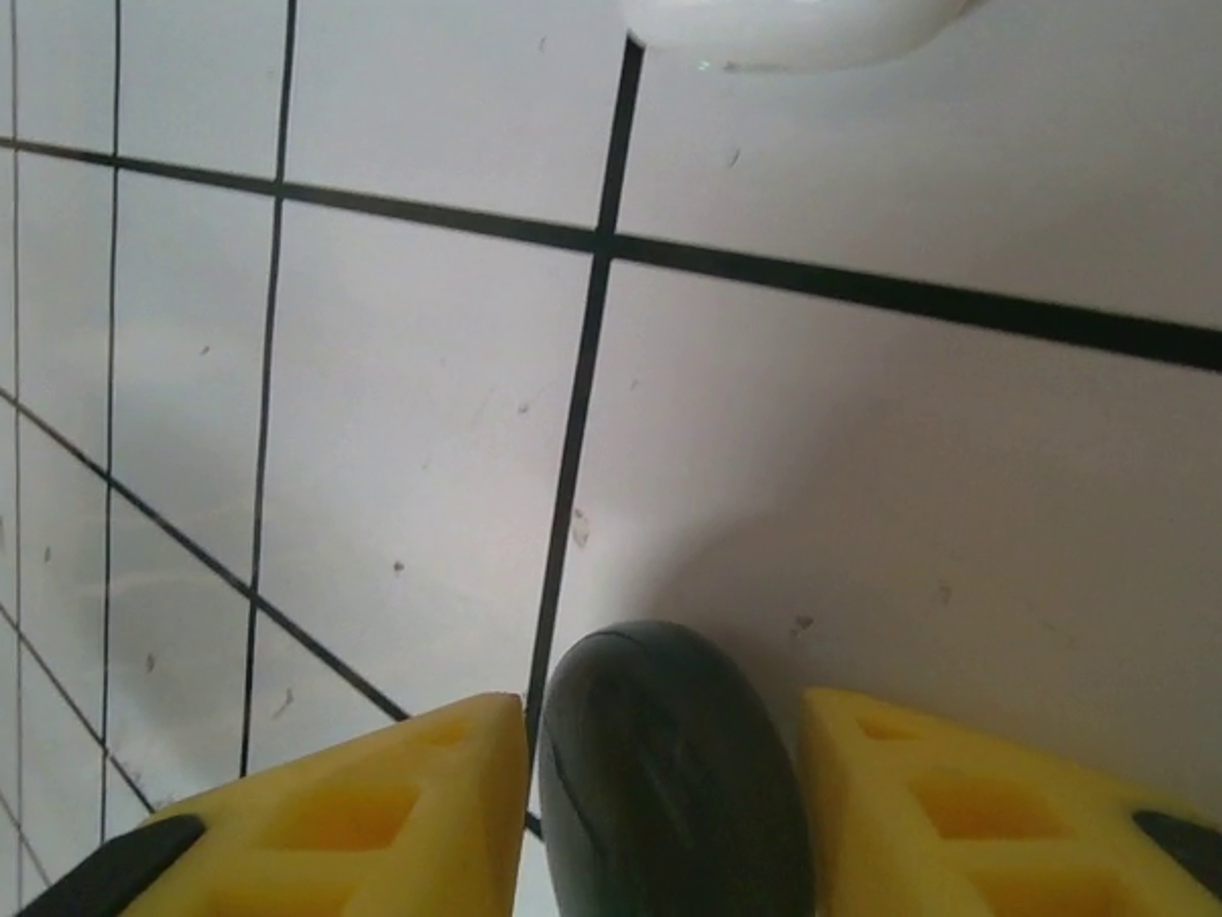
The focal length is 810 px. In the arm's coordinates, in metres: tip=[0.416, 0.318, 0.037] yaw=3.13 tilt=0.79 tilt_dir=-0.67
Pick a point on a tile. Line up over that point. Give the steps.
Tile: pixel (190, 240)
Spot straight below the gripper: (661, 733)
Gap right in the picture ~ -0.168 m
Gap up in the picture ~ 0.087 m
Picture right, in the arm's axes = (cos(yaw), sin(yaw)) = (cos(3.13), sin(3.13)) = (-1.000, 0.012)
Picture up, in the arm's axes = (-sin(yaw), cos(yaw)) = (-0.012, -1.000)
Move = gap right * picture right + gap up * picture up = -0.168 * (-1.000, 0.012) + 0.087 * (-0.012, -1.000) = (0.167, -0.089) m
Goal = tip + move = (0.416, 0.318) + (0.167, -0.089) = (0.583, 0.229) m
Length of the move = sqrt(0.167**2 + (-0.089)**2) = 0.189 m
Lined up before moving (within 0.02 m)? 0.189 >= 0.02, so no
